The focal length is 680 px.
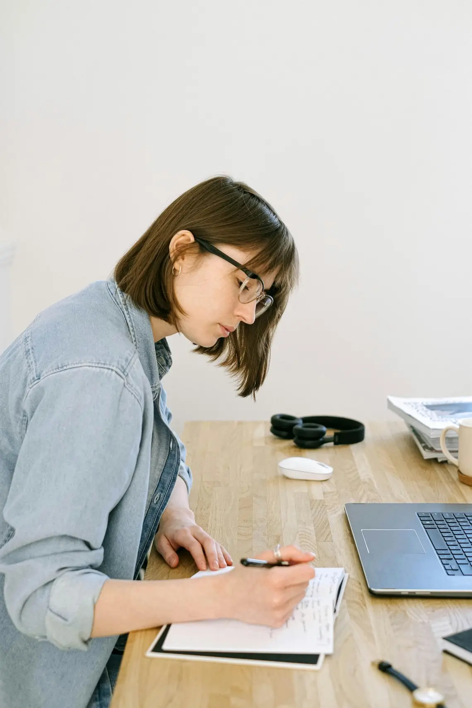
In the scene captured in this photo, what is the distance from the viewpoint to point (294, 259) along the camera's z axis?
114cm

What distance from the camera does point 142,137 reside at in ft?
8.83

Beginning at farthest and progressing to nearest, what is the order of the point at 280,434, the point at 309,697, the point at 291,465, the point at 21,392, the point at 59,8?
the point at 59,8
the point at 280,434
the point at 291,465
the point at 21,392
the point at 309,697

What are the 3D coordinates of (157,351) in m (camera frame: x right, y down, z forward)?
(-0.15, 0.00, 1.31)

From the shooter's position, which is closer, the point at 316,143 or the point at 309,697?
the point at 309,697

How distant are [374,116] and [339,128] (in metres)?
0.15

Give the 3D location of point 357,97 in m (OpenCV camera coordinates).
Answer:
(0.48, -1.01, 2.65)

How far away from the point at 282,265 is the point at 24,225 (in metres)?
1.94

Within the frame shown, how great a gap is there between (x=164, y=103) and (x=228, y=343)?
5.32 ft

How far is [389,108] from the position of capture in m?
2.66

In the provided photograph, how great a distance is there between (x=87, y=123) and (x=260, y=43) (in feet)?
2.46

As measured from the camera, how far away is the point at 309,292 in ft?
9.07

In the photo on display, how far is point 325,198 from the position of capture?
2.71 metres

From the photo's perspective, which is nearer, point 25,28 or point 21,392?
point 21,392

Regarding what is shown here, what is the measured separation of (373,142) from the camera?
2684 millimetres

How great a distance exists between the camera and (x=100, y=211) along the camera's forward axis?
274cm

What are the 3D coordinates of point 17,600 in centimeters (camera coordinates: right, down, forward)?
(-26, 29, 80)

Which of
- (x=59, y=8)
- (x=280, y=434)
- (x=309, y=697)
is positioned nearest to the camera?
(x=309, y=697)

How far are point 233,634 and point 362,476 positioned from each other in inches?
26.7

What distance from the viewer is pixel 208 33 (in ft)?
8.59

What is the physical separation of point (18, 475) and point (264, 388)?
205 cm

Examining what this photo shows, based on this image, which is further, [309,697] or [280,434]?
[280,434]

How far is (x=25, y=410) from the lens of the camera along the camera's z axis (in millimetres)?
890
